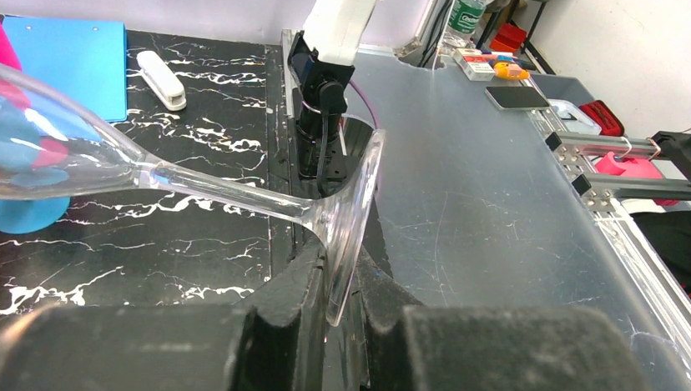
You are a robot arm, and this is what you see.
Check which of the spot at pixel (535,13) and the spot at pixel (122,248) is farther from the camera.
1) the spot at pixel (122,248) 2) the spot at pixel (535,13)
2
I want to know how far the spot at pixel (345,361) is from the camera.
1) 37.4cm 2) 75.7cm 3) 18.4cm
1
Please report the distance between the lens and the spot at pixel (671,199).
1) 70.3cm 2) 142.4cm
1
Would the spot at pixel (572,115) be farther from the viewpoint than the spot at pixel (360,112)?
1) Yes 2) No
1
What's the distance from my viewpoint to the spot at pixel (198,87)?
1) 58.0cm 2) 120.2cm
1
How long would a straight line from the spot at pixel (572,115) to the spot at pixel (535,13) be?
1) 106.7cm 2) 217.0cm
2
